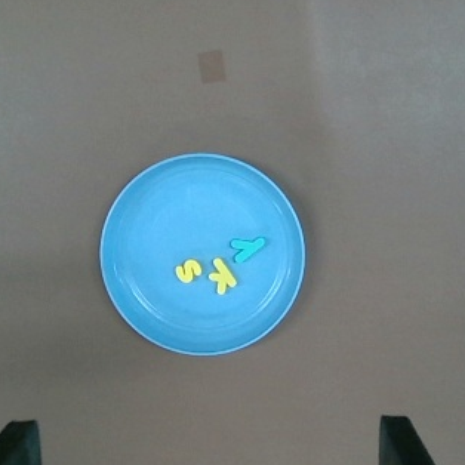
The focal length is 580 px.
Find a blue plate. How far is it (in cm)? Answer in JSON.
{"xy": [203, 258], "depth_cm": 57.3}
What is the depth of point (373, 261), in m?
0.58
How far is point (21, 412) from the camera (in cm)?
59.6
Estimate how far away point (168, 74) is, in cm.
56.1
